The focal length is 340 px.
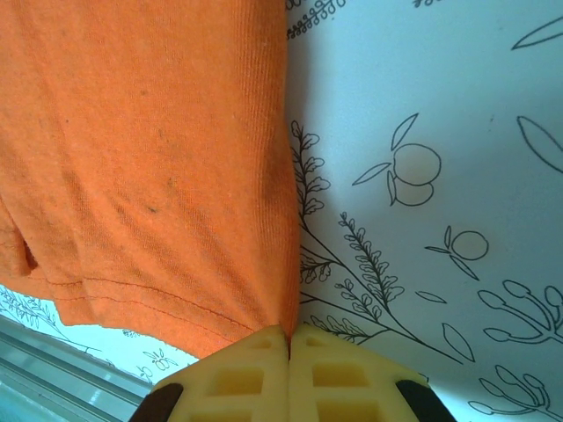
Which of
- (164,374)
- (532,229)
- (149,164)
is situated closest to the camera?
(532,229)

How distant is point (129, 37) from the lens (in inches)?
3.22

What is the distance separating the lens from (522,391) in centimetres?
7.8

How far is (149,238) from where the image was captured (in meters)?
0.105

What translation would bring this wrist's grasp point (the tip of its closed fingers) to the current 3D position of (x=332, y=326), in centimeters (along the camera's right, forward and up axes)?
(1.2, 0.2, 0.3)

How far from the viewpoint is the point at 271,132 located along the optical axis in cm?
7.2

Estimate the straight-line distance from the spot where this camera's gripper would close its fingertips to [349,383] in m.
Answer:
0.024

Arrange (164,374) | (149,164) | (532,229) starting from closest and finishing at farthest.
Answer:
(532,229)
(149,164)
(164,374)

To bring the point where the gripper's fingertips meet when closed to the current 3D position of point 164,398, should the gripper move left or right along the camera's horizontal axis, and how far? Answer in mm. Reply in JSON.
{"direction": "left", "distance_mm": 22}

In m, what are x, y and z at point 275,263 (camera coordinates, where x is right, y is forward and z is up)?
(-0.002, 0.084, -0.013)

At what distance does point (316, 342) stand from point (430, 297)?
29mm

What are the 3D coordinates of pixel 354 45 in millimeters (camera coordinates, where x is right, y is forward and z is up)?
(14, 67, 32)

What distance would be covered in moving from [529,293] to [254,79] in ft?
0.231

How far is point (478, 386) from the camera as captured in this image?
0.270 ft

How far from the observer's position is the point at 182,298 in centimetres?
10.8

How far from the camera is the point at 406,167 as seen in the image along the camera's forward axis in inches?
2.78

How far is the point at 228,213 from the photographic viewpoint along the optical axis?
87 mm

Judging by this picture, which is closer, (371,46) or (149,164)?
(371,46)

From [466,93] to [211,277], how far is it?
7.6cm

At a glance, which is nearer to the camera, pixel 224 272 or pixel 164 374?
pixel 224 272

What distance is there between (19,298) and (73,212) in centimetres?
11.2

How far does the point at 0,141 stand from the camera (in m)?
0.123

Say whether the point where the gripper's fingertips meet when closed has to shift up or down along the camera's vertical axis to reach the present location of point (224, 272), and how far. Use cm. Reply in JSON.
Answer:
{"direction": "up", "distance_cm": 1.9}

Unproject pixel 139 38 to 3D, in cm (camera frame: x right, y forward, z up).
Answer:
(-3.4, 8.1, 4.1)

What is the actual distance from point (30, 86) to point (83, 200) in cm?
3.8

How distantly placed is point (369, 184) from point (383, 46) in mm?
28
